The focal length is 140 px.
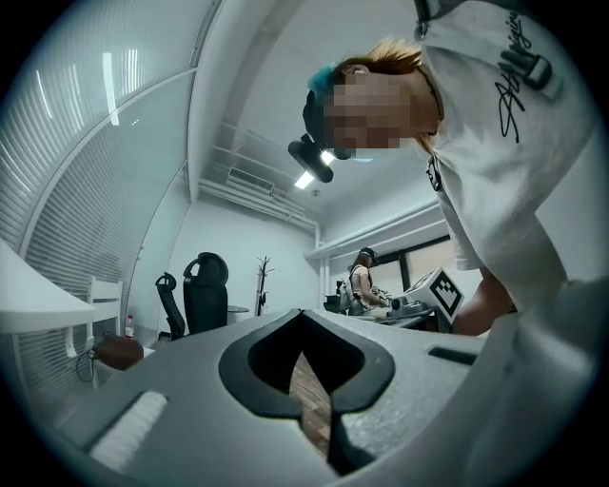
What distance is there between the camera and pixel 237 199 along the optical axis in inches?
116.41

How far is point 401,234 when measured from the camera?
215.6cm

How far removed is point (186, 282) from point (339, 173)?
3.109m

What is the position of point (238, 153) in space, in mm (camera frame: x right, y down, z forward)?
(-1298, -1721, 2559)

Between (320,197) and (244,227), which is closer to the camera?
(244,227)

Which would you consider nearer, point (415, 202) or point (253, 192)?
point (415, 202)

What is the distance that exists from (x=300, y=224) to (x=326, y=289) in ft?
5.954

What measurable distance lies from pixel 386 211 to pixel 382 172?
92.4cm

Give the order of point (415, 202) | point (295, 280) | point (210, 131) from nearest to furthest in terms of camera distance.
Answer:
point (210, 131) < point (415, 202) < point (295, 280)

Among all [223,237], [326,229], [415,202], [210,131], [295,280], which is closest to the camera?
[210,131]

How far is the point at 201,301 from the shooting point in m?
0.578

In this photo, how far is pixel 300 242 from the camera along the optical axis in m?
3.877

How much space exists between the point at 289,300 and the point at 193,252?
223.7 centimetres

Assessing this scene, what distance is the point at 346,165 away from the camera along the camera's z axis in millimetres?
2668

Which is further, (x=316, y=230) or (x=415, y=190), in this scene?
(x=316, y=230)

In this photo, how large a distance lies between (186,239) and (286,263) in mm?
2223

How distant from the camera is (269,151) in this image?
101.77 inches

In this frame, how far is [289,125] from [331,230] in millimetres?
2638

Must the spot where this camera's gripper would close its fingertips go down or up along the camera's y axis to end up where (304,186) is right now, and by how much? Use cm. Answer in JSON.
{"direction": "up", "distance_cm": 101.5}

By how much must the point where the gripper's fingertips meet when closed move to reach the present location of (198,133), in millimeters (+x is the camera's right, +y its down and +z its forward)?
(-1381, -1435, 1294)

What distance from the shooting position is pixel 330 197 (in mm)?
3589

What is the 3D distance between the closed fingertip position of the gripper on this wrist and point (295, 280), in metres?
3.392

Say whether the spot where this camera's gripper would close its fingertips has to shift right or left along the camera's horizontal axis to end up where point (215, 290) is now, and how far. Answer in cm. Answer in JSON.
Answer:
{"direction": "left", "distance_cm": 38.7}

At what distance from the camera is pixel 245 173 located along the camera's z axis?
261.5 cm

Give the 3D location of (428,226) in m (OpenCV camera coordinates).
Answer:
(1.919, -0.153, 1.734)

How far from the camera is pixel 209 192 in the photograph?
273.3 centimetres

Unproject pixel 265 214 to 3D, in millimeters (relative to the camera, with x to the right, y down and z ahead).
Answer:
(-917, -584, 3601)
